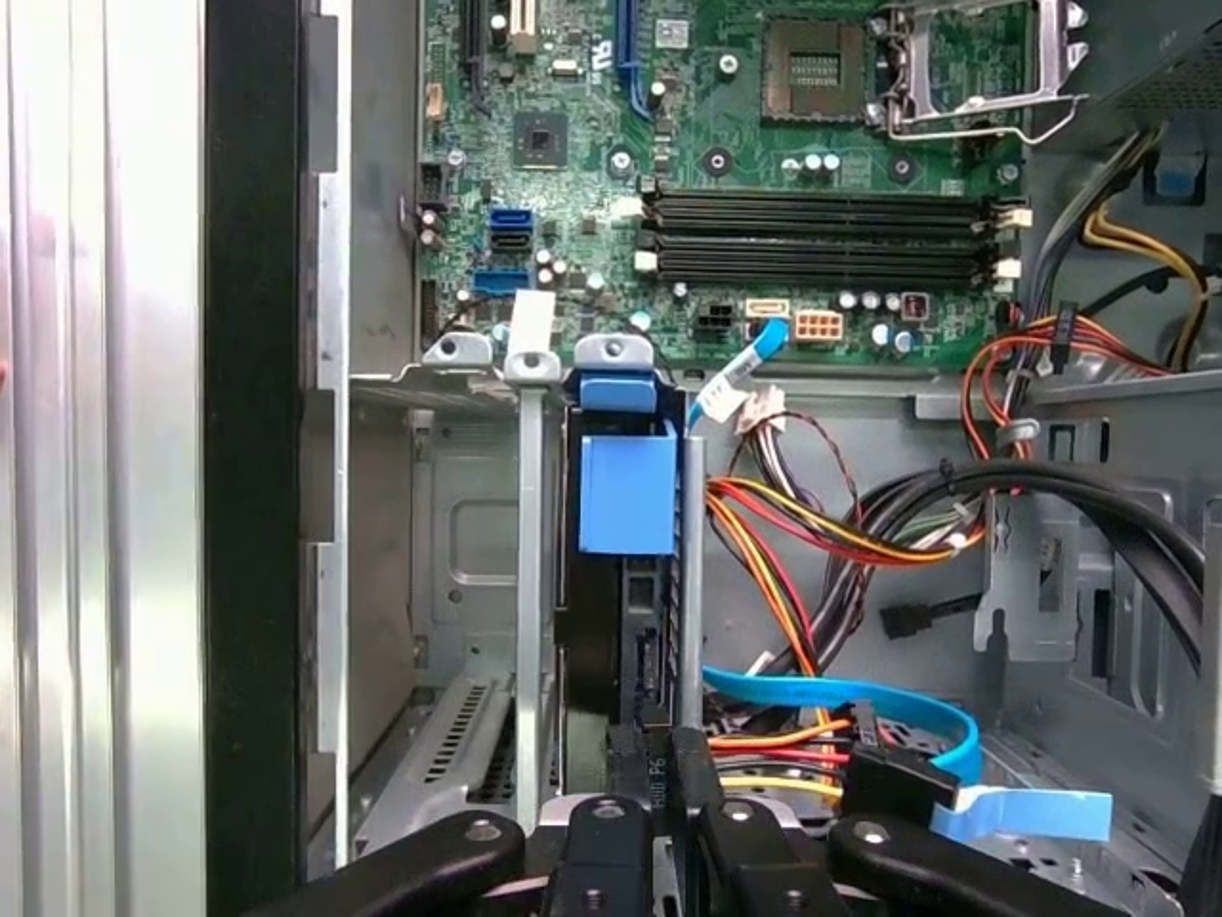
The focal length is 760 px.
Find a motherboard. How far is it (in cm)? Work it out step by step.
Position in the image: (684, 167)
Endpoints: (417, 185), (1022, 185)
Apparent span = 1022 - 417 = 605 px
Physical span ≈ 24.4 cm
Depth = focal length × physical span / apparent span = 760 × 24.4 / 605 = 30.7 cm
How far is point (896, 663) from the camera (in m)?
0.328
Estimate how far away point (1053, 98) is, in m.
0.281
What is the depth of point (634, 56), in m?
0.296
